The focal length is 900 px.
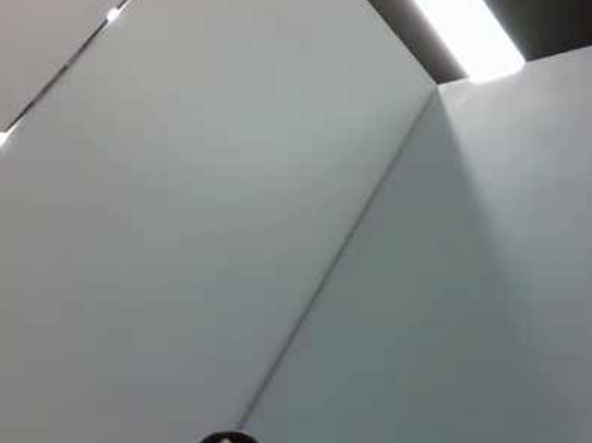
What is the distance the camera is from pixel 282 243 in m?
1.005

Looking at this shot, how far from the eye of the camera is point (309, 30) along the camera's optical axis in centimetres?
106.5

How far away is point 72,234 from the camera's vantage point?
2.756ft

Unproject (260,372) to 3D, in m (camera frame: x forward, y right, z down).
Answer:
(0.963, -0.038, 0.162)

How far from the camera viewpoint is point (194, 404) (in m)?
0.902

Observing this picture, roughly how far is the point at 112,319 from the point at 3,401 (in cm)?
12.5

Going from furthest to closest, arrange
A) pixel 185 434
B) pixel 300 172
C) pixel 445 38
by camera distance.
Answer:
1. pixel 445 38
2. pixel 300 172
3. pixel 185 434

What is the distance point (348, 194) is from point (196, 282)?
0.811ft

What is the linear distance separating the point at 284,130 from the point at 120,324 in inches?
11.84

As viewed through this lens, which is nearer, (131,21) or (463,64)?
(131,21)

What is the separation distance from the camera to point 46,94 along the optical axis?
2.760 feet

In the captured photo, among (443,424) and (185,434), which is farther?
(185,434)

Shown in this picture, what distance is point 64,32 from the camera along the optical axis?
33.77 inches

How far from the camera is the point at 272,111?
1.016 metres

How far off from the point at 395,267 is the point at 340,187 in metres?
0.144

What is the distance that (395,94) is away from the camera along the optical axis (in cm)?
115.5

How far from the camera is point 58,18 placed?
0.856 metres

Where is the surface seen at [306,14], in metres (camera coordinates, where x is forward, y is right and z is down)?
(1.065, 0.012, -0.242)

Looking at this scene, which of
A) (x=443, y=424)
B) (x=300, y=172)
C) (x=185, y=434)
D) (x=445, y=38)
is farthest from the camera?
(x=445, y=38)

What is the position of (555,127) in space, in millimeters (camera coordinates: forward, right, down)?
(976, 280, -101)

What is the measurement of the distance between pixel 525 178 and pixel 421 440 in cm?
32.3

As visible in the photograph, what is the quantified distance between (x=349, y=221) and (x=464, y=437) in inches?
15.45

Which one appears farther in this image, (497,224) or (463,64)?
(463,64)
